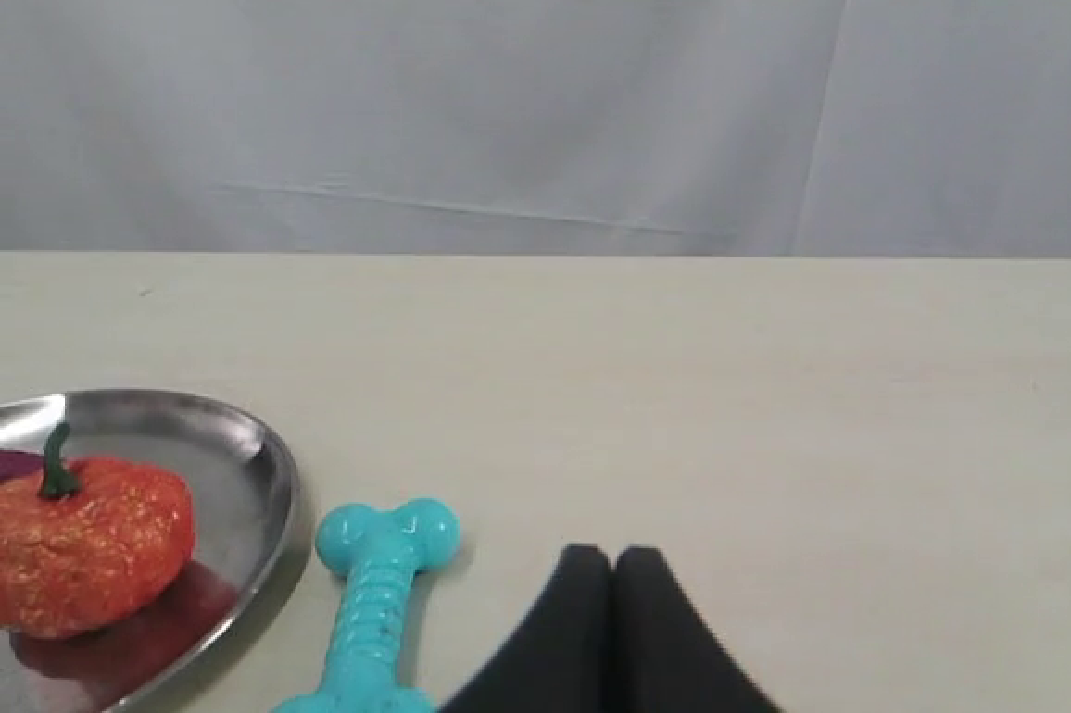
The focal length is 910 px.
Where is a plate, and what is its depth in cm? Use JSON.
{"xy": [63, 687], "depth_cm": 34.5}
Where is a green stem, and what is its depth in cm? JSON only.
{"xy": [60, 484], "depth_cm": 36.1}
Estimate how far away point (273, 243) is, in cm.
106.2
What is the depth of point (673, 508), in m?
0.428
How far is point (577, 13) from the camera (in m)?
0.935
